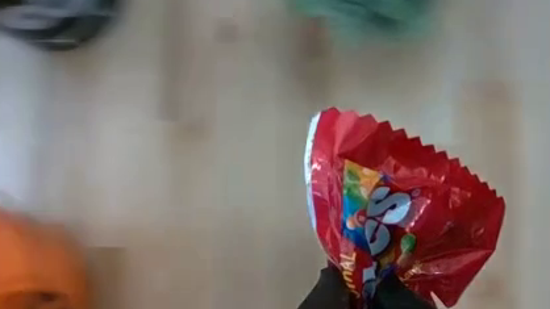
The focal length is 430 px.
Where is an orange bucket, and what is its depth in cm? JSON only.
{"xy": [11, 259], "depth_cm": 20.9}
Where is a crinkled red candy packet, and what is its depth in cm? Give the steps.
Pixel: (405, 212)
Edges: (349, 286), (424, 145)
Size in pixels = sqrt((424 - 349)^2 + (286 - 145)^2) = 160 px
Real size: about 3.8 cm
Distance from the camera = focal length * real size / size in pixels = 430 * 3.8 / 160 = 10.2 cm
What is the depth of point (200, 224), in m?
0.31
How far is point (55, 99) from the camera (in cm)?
32.3
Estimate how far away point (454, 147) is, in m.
0.30
